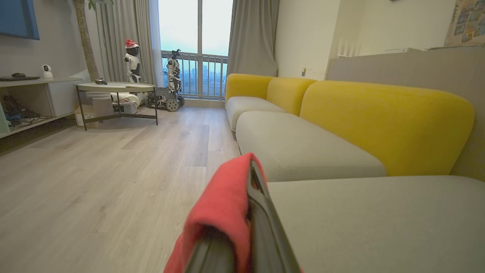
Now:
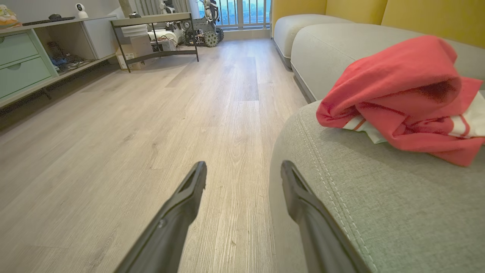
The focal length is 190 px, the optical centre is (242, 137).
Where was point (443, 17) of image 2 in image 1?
[330, 117]
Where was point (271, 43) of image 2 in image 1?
[225, 113]
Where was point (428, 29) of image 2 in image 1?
[324, 123]
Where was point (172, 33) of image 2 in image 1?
[135, 96]
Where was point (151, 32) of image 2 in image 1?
[114, 93]
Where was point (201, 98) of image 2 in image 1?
[155, 162]
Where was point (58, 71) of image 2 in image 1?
[10, 126]
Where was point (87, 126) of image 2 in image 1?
[32, 186]
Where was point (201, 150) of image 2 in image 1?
[148, 214]
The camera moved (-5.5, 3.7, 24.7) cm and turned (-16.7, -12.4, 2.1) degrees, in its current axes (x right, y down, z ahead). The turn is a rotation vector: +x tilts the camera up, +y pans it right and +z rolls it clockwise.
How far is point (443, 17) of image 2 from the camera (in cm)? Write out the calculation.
Match in image 1: (330, 117)
Lens distortion: too large to triangulate
Estimated depth ≈ 82.8 cm
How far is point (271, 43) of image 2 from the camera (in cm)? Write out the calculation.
Match in image 1: (225, 113)
Lens distortion: small
Corrected for the turn = (225, 113) rotated by (16.7, 12.4, -2.1) degrees = (265, 52)
Disparity in y = 52 - 43 = 9 px, too small to triangulate
Estimated depth ≈ 275.9 cm
